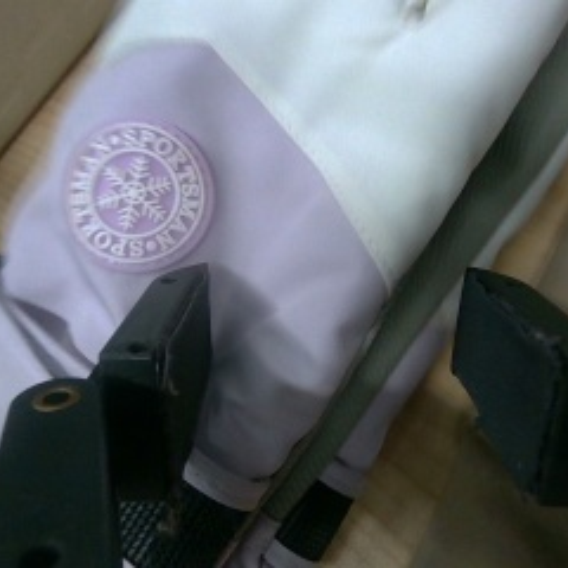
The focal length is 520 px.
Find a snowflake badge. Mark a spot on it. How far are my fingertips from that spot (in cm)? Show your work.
Where the fingertips would meet: at (323, 313), depth ≈ 11.2 cm
Snowflake badge: at (138, 192), depth ≈ 10.9 cm
Forward = object depth − fingertip depth = 10.9 − 11.2 = -0.3 cm
Right of the fingertips ≈ -4.0 cm
Down from the fingertips ≈ -2.6 cm
Total distance = √(forward² + right² + down²) = √((-0.3)² + (-4.0)² + (-2.6)²) = 4.8 cm
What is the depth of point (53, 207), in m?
0.121
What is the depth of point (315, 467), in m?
0.114
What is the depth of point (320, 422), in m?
0.118
